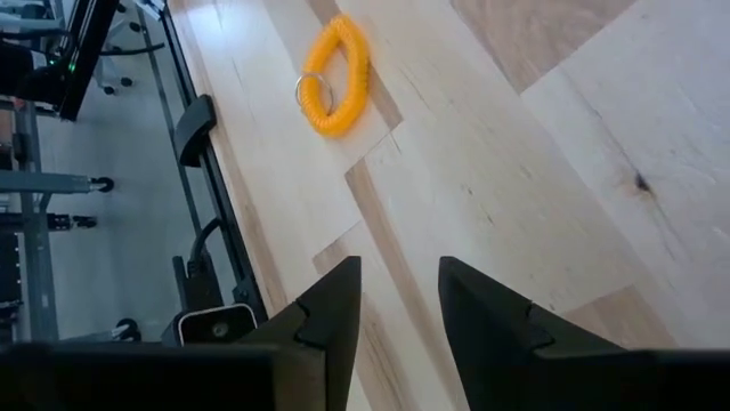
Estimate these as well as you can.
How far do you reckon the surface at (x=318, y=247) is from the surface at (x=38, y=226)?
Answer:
They're about 379.6 centimetres apart.
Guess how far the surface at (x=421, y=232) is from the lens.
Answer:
Roughly 16.3 centimetres.
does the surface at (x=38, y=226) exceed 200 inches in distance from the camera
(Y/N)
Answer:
N
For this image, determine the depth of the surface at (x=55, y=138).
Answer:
That's 367.2 centimetres.
